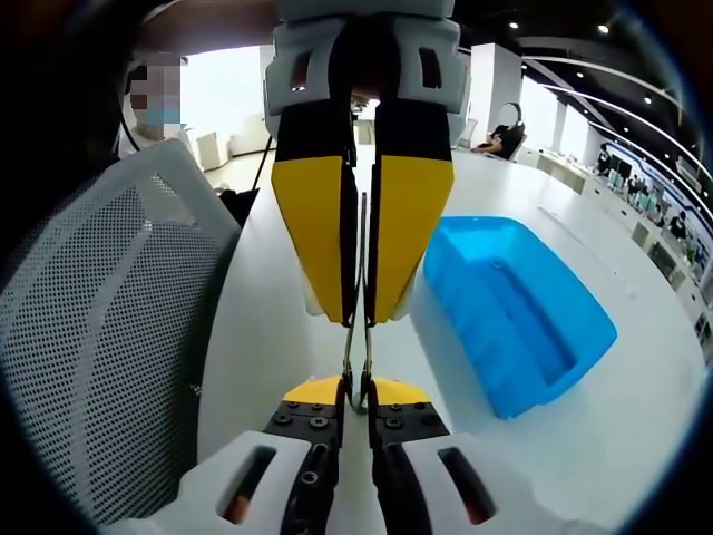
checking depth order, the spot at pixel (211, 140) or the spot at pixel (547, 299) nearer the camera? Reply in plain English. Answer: the spot at pixel (547, 299)
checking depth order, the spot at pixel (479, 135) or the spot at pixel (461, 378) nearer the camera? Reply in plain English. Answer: the spot at pixel (461, 378)
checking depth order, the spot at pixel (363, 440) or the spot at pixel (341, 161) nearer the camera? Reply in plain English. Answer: the spot at pixel (341, 161)
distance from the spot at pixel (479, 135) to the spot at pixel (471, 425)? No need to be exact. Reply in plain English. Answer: roughly 403cm
